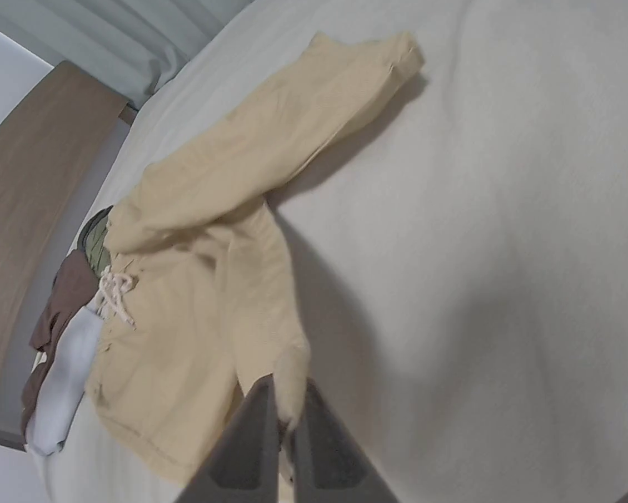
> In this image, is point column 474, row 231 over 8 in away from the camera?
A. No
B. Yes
A. No
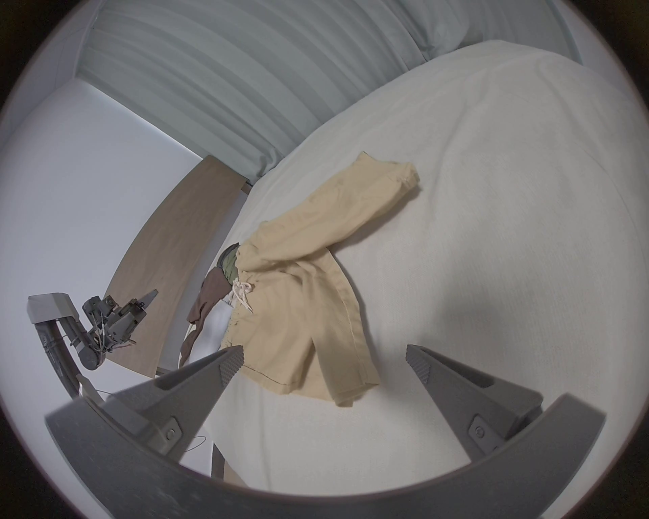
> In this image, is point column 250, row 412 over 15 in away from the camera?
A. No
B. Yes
A. No
